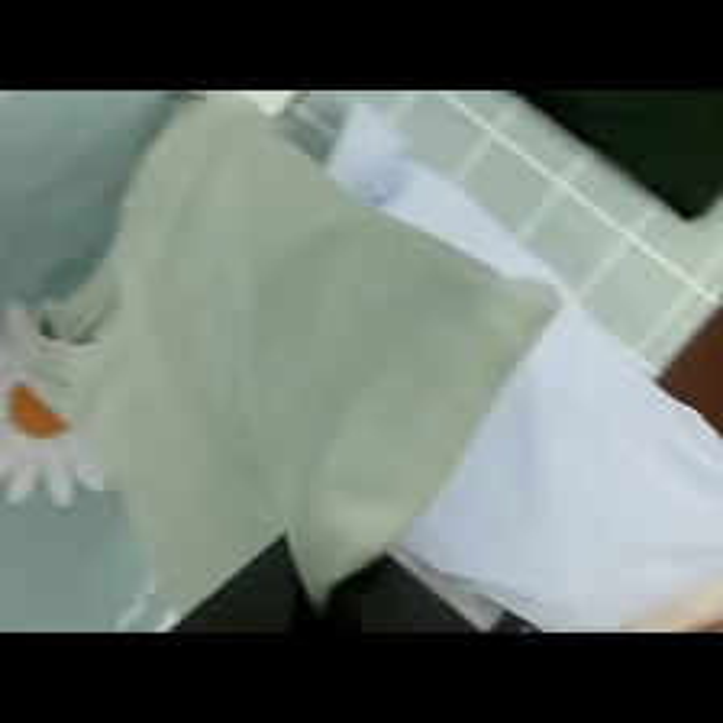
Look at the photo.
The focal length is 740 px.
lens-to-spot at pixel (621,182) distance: 43.9 centimetres
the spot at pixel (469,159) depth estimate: 43.6 centimetres
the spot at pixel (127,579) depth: 46.1 centimetres
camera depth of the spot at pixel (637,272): 44.7 centimetres
